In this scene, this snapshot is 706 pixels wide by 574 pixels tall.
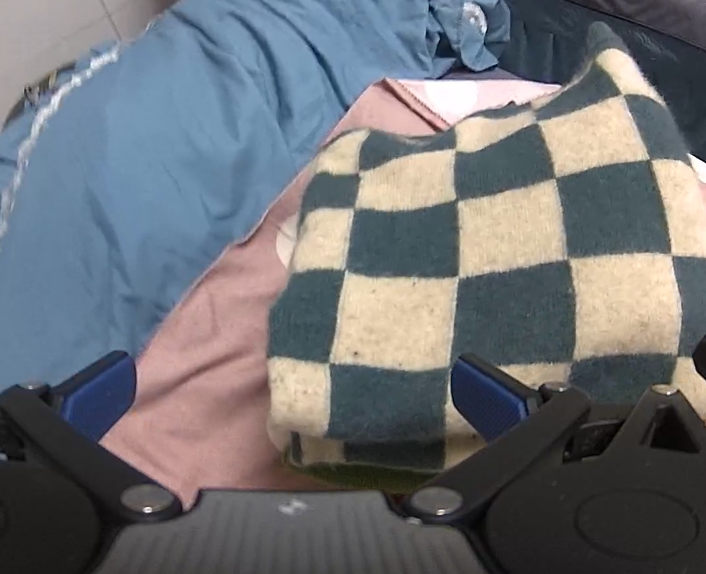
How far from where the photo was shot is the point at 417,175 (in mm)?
273

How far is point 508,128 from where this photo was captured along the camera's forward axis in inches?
10.85

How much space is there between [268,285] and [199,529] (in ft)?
1.368

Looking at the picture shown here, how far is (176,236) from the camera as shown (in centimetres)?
43.1

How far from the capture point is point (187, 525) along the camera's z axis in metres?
0.056

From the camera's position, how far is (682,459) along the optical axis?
0.219 ft

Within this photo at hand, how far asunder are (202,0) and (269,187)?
336 millimetres

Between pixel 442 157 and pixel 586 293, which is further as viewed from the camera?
pixel 442 157

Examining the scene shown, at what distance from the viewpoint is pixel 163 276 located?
42.1 centimetres

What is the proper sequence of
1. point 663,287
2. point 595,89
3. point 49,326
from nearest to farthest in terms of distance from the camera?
1. point 663,287
2. point 595,89
3. point 49,326

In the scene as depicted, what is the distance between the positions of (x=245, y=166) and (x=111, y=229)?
5.88 inches

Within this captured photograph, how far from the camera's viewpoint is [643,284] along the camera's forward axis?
0.663 ft

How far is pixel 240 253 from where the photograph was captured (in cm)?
46.2

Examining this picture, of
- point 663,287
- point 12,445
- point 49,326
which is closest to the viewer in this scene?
point 12,445

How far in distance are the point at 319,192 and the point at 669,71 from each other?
2.976 feet

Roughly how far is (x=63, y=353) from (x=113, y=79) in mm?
323

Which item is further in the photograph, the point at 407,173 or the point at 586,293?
the point at 407,173

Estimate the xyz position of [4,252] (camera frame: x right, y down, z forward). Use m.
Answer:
(-0.355, -0.028, 0.416)

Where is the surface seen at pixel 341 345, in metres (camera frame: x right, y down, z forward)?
(-0.005, 0.027, 0.227)

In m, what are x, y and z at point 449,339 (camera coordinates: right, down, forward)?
(0.045, 0.024, 0.226)

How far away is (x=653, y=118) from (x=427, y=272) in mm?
154

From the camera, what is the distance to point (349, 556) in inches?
2.14
